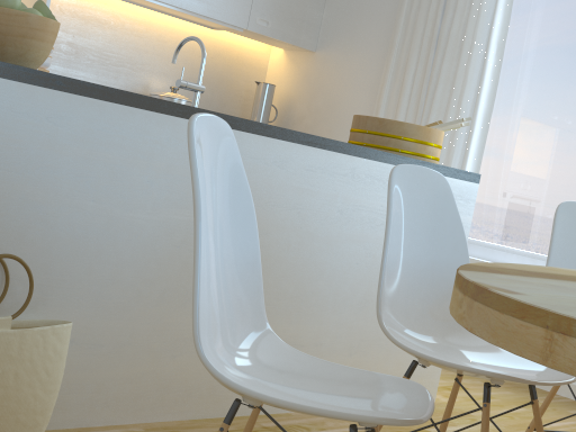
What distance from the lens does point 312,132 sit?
6.08m

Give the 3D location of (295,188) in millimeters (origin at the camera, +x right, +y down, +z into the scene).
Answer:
(24, -91, 3267)

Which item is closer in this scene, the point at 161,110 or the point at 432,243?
the point at 432,243

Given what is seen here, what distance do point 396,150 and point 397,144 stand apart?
0.02m

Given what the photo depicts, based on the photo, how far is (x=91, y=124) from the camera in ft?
8.70

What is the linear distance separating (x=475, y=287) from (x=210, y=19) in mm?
4343

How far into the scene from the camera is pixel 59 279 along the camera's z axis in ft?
8.75

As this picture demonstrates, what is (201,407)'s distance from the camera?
3.14 meters

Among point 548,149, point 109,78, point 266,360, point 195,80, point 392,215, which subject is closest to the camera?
point 266,360

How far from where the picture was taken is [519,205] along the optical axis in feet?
17.0

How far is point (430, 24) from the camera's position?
215 inches

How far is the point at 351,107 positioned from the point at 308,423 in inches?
114

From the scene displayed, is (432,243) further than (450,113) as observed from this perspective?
No

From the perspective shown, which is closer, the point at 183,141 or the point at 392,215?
the point at 392,215

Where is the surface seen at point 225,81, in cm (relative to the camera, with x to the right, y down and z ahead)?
(-39, -83, 616)

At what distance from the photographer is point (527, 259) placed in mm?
5079

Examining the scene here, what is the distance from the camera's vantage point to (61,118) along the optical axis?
2.58m

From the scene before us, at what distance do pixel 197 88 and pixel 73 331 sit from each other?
2.62ft

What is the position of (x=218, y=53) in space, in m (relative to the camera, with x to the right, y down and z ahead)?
(-0.42, -1.00, 6.08)

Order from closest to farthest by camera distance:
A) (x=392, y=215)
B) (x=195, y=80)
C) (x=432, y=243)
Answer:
(x=392, y=215)
(x=432, y=243)
(x=195, y=80)

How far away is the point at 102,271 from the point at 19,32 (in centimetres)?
69

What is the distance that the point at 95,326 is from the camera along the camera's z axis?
9.13 feet

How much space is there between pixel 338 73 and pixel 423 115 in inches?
31.6
